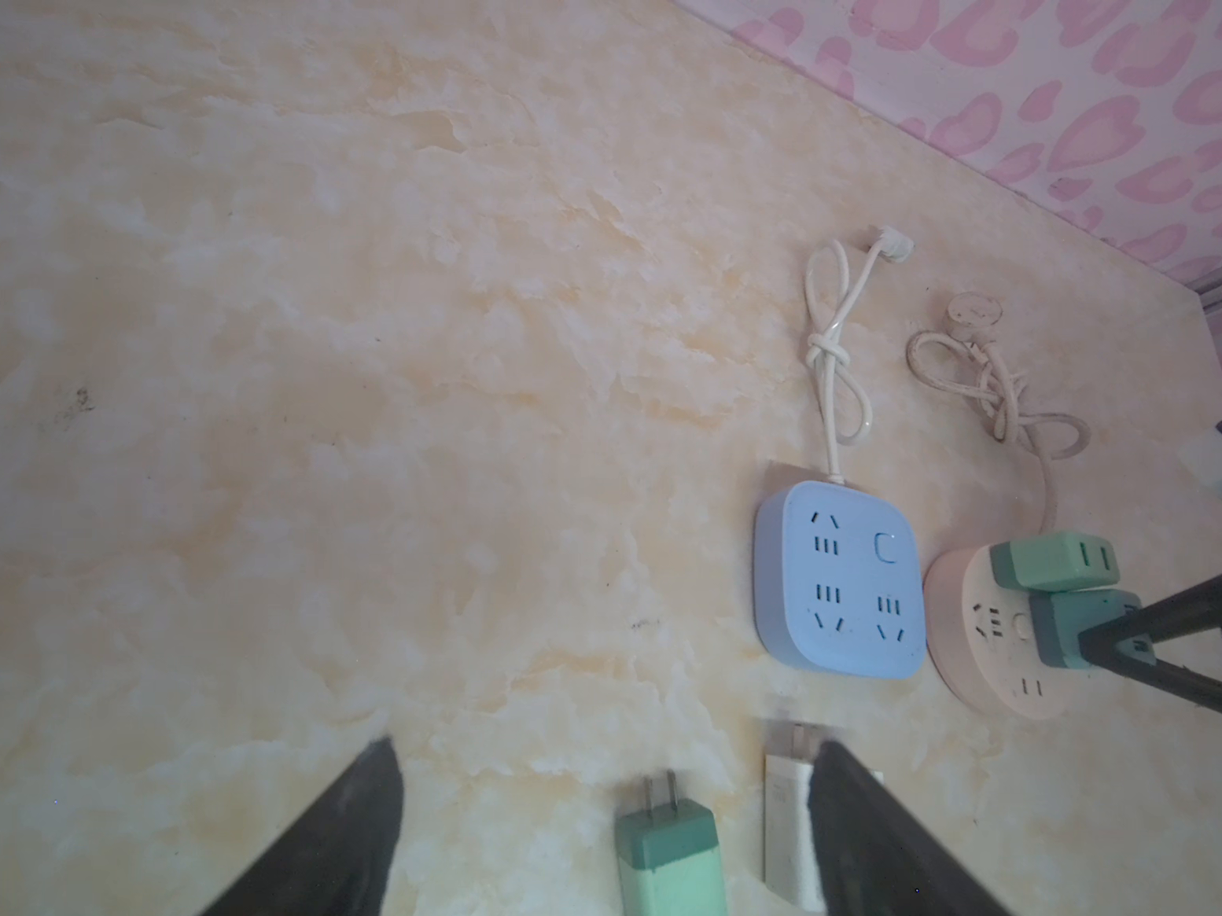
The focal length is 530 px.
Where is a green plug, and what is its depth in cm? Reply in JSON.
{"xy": [664, 836], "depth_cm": 22.7}
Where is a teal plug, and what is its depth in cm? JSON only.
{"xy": [1063, 614], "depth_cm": 31.9}
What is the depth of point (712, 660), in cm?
28.6
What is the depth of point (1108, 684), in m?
0.386
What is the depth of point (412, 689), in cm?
23.4
